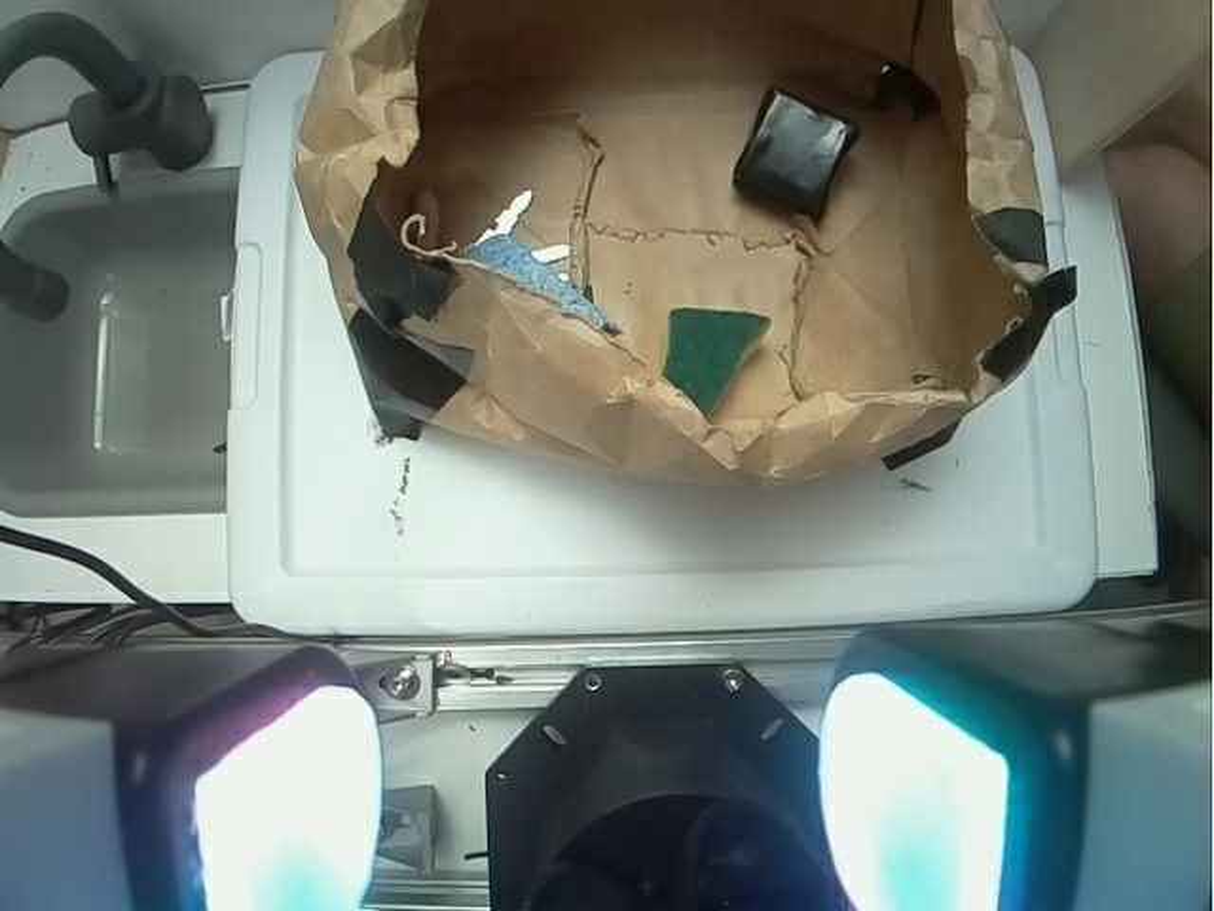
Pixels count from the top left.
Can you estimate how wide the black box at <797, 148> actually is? 4.2cm
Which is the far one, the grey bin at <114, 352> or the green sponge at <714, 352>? the grey bin
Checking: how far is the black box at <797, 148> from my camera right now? 27.5cm
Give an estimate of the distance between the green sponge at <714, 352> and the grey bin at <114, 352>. 31.3cm
